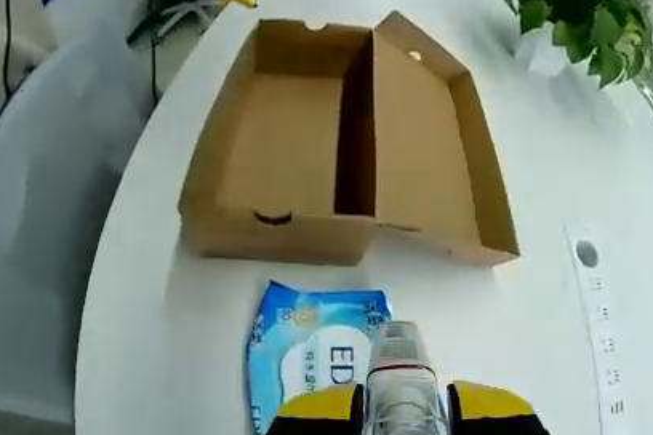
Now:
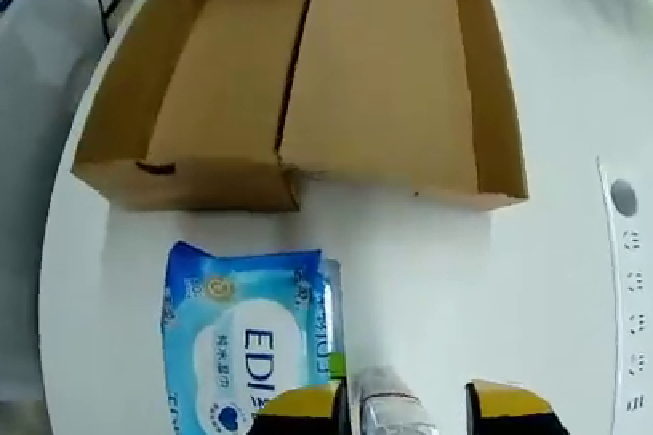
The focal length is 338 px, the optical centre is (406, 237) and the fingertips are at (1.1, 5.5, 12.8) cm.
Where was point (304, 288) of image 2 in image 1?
[374, 317]
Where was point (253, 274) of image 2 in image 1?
[331, 306]
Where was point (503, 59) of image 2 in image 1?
[494, 153]
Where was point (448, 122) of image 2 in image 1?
[458, 201]
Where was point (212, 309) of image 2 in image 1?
[298, 332]
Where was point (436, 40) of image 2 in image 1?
[445, 141]
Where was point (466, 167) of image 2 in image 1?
[472, 231]
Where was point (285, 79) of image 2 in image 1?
[337, 158]
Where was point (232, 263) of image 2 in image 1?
[316, 296]
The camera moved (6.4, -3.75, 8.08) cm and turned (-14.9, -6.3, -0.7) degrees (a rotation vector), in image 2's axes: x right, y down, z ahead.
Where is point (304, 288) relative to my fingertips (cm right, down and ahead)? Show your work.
Same point in image 1: (374, 317)
Lens distortion: small
Without the rotation = (374, 317) rotated by (14.9, 6.3, 0.7) degrees = (411, 227)
Shift in x = 411 - 304 = 107 px
Pixels from centre = 411 - 406 = 5 px
Depth = (focal length × move right - pixels from centre × move ahead) / shift = (338 × 6.4 - 5 × 8.08) / 107 = (2163.2 - 40.4) / 107 = 2122.8 / 107 = 19.8 cm
Right of the camera ≈ -6.2 cm
Down from the camera ≈ 3.2 cm
From the fingertips = (right, down, depth) - fingertips = (-6.2, 3.2, 19.8) - (1.1, 5.5, 12.8) = (-7.3, -2.3, 7.0) cm
Between the fingers? no
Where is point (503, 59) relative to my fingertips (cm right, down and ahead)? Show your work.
Same point in image 1: (494, 153)
Lens distortion: too large to triangulate
Depth by eye ≈ 24.3 cm
Right of the camera ≈ 8.0 cm
Down from the camera ≈ -14.6 cm
From the fingertips = (right, down, depth) - fingertips = (8.0, -14.6, 24.3) - (1.1, 5.5, 12.8) = (6.9, -20.1, 11.5) cm
Between the fingers? no
